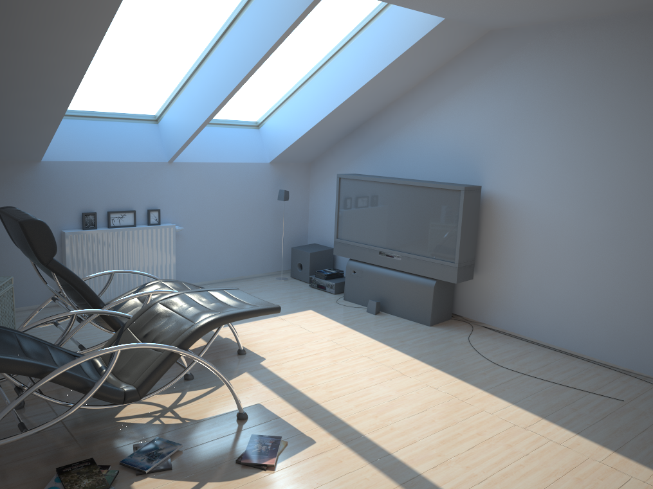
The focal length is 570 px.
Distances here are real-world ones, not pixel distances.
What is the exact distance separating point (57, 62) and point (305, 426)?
3.17 meters

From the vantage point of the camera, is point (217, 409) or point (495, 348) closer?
point (217, 409)

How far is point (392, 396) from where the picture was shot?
418 cm

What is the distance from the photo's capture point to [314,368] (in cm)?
462

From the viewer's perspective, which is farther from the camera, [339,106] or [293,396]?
[339,106]

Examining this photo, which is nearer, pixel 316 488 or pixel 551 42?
pixel 316 488

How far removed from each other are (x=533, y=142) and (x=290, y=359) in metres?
2.96

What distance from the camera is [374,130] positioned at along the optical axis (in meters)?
6.83

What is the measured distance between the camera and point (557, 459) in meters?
3.43

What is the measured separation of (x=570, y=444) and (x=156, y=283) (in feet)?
11.3

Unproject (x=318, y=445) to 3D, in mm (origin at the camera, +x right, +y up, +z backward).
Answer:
(-51, -1223, -3464)

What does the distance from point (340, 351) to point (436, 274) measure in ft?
4.51

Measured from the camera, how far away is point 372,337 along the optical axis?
543 centimetres

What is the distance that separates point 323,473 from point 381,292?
3201 millimetres

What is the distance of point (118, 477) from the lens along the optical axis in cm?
307

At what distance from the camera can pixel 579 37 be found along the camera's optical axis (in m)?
4.87

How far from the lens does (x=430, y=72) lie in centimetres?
607

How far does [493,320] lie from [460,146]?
1812mm

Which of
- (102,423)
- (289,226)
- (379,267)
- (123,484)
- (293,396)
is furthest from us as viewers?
(289,226)

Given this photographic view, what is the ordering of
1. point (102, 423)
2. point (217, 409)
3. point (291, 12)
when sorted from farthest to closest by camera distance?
1. point (291, 12)
2. point (217, 409)
3. point (102, 423)

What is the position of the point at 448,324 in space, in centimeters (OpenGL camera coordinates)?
(126, -83, -589)

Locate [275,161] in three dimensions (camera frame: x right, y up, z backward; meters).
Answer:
(-0.67, 1.07, -7.39)

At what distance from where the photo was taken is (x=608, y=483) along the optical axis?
320 centimetres
